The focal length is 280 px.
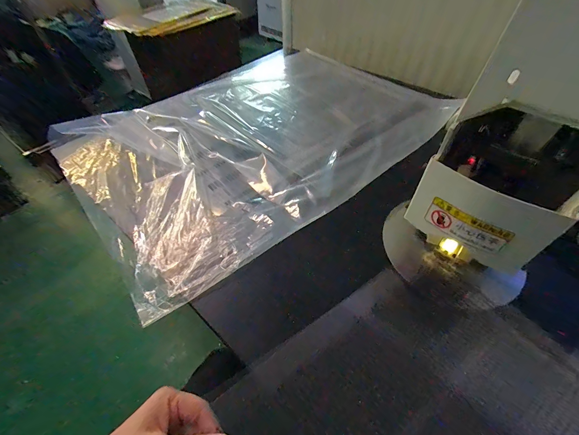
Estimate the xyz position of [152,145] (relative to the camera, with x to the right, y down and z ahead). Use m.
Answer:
(-0.273, -0.143, 0.551)

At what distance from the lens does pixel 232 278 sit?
0.353 m

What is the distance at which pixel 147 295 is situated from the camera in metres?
0.342

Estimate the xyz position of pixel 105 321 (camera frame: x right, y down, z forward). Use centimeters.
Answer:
(-22.2, 12.5, 33.4)

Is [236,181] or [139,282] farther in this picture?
[236,181]

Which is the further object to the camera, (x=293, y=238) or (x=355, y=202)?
(x=355, y=202)

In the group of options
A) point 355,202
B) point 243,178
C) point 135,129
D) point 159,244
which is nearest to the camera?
point 159,244

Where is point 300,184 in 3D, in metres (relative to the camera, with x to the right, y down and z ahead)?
(0.019, -0.054, 0.458)

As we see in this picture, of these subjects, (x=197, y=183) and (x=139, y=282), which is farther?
(x=197, y=183)

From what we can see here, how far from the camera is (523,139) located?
0.261 meters

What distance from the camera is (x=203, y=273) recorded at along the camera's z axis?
35.7 cm

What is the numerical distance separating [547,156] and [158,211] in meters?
0.477

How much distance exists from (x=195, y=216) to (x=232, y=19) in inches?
86.95

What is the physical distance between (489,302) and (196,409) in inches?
13.34

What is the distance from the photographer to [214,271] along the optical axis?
0.358 metres

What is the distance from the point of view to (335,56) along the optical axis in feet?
3.119

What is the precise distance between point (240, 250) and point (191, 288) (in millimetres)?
79

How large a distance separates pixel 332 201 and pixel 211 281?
0.701ft

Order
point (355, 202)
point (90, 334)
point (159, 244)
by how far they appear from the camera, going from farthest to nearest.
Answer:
1. point (355, 202)
2. point (159, 244)
3. point (90, 334)

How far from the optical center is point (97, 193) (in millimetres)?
463

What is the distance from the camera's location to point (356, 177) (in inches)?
18.36

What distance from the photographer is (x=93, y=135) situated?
56.9 cm

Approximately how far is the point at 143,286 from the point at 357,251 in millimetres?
282
